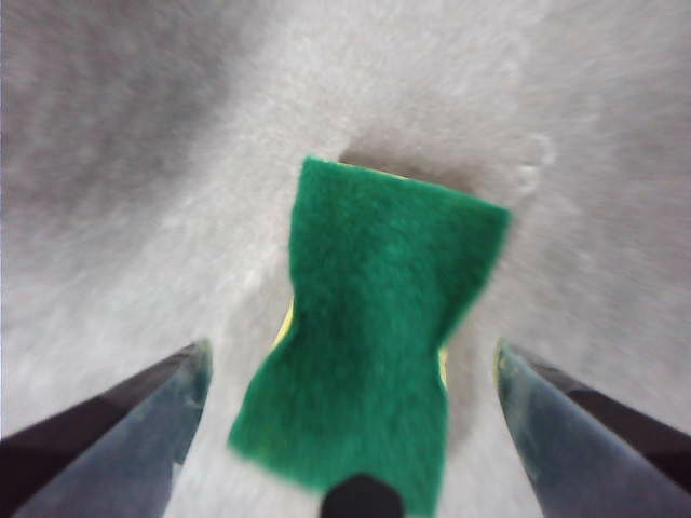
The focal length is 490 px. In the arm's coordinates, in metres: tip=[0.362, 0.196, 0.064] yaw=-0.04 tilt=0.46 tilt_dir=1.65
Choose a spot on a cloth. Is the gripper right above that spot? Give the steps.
Cloth: pixel (374, 335)
Where the gripper would land: (356, 345)
Gap right in the picture ≈ 0.005 m
Gap up in the picture ≈ 0.003 m
Picture right, in the arm's axes = (cos(yaw), sin(yaw)) = (cos(-0.04), sin(-0.04)) = (0.999, -0.040)
Picture up, in the arm's axes = (-sin(yaw), cos(yaw)) = (0.040, 0.999)
Move = gap right × picture right + gap up × picture up = 0.005 × (0.999, -0.040) + 0.003 × (0.040, 0.999) = (0.005, 0.003) m
Goal = tip + move = (0.362, 0.196) + (0.005, 0.003) = (0.367, 0.199) m
Length of the move = √(0.005² + 0.003²) = 0.006 m
Lined up (within 0.02 m)? 0.006 < 0.02, so yes
